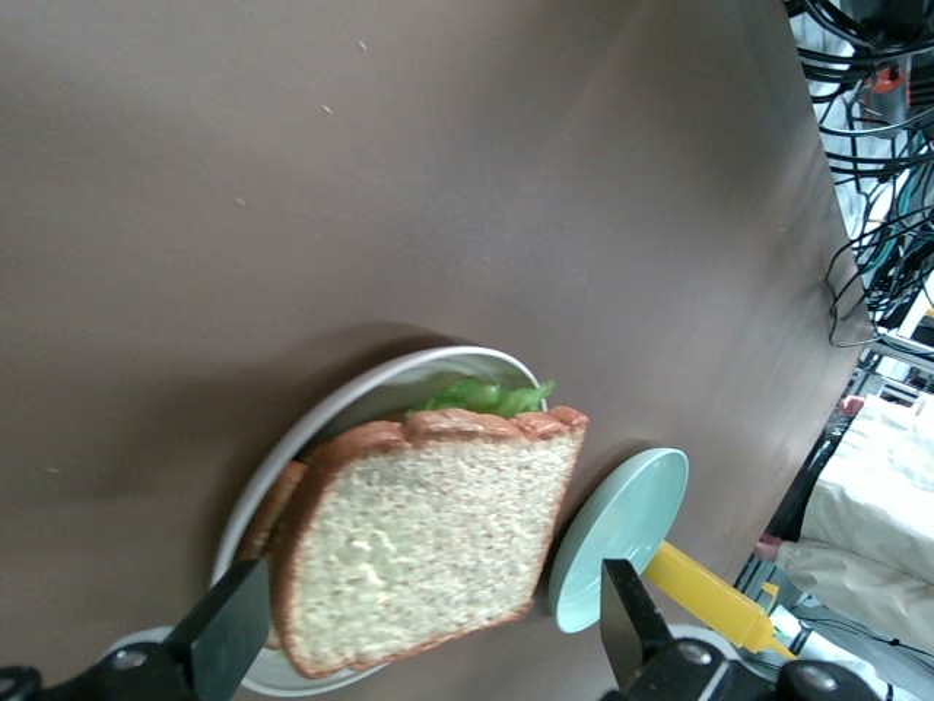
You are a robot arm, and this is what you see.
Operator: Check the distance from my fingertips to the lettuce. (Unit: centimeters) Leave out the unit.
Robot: 12.1
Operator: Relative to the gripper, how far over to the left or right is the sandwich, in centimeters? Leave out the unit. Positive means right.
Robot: -1.8
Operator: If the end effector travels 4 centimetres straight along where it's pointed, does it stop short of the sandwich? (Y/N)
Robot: Y
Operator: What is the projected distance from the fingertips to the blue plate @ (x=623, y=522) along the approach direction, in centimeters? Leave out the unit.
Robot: 37.5
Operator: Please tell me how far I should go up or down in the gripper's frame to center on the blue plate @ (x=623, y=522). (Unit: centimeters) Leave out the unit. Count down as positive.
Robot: 13.2
